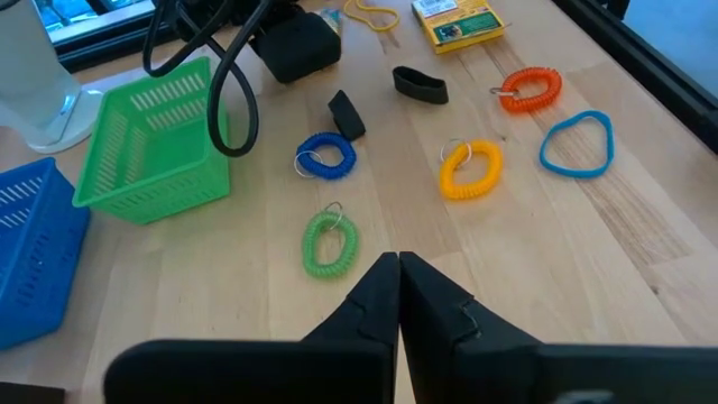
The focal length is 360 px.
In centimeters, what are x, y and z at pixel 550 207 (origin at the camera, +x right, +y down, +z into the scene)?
(13.2, 0.1, 25.3)

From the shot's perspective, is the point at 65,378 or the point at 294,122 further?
the point at 294,122

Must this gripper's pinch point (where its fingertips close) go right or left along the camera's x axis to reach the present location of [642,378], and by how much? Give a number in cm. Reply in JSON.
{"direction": "right", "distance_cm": 1.7}

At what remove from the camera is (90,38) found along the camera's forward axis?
0.544 meters

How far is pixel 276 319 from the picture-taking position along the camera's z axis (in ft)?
0.820

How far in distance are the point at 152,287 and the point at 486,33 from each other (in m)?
0.385

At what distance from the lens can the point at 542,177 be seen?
0.268m

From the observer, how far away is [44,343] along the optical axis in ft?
0.915

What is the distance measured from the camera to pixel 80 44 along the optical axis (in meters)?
0.545

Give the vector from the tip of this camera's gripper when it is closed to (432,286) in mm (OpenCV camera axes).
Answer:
(6, -1, -29)

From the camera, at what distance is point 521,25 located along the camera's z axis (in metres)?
0.376

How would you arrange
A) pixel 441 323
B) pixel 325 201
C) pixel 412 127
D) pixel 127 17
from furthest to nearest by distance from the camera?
pixel 127 17
pixel 412 127
pixel 325 201
pixel 441 323

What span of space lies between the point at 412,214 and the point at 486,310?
204 mm

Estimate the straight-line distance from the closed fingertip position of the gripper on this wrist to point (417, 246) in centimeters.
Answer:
15.2

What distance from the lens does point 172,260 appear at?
0.979 feet

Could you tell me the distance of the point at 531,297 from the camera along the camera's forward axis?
8.75 inches

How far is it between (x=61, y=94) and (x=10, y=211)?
0.546 feet

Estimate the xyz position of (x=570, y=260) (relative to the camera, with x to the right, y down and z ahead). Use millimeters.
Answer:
(133, 35, 230)

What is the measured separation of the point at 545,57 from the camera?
34.0 cm

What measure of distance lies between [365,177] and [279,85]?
0.580ft

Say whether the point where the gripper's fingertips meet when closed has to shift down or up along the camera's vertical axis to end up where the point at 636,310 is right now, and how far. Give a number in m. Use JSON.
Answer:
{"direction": "down", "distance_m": 0.041}

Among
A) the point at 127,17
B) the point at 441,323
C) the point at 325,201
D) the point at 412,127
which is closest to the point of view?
the point at 441,323

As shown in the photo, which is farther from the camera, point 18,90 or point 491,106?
point 18,90

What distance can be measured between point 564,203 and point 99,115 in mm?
416

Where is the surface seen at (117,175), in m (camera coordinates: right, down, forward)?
(-0.230, -0.028, 0.338)

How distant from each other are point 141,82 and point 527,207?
0.377 metres

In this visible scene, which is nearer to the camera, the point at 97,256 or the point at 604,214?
the point at 604,214
